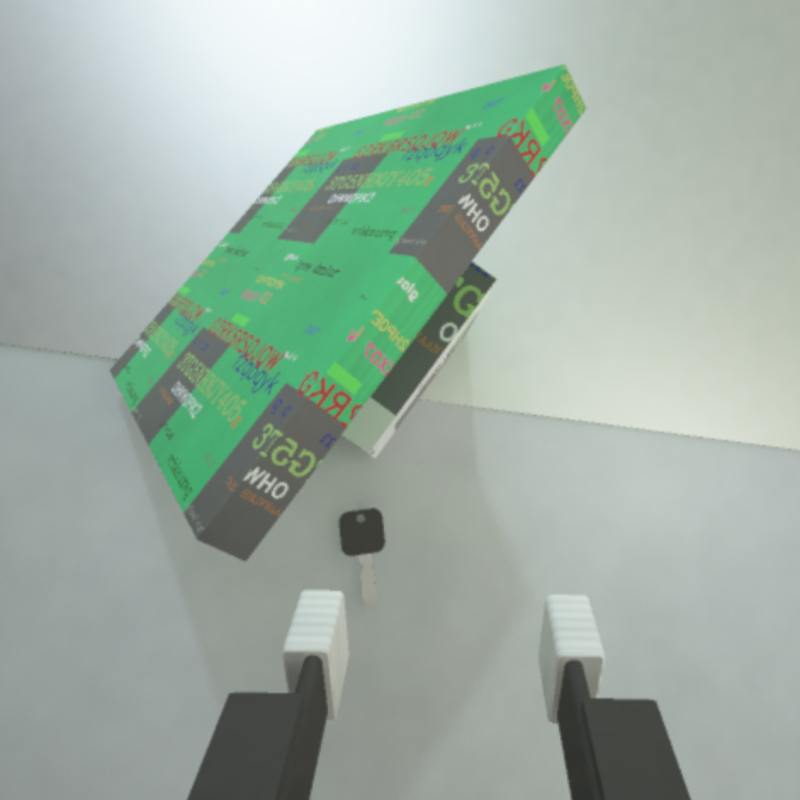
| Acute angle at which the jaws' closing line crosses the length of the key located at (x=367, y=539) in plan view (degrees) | 82 |
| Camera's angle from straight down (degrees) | 7 |
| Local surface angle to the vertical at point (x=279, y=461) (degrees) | 52 |
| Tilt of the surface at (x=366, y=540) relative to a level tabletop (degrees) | 0 |
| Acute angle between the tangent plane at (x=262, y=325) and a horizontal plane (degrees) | 52 |
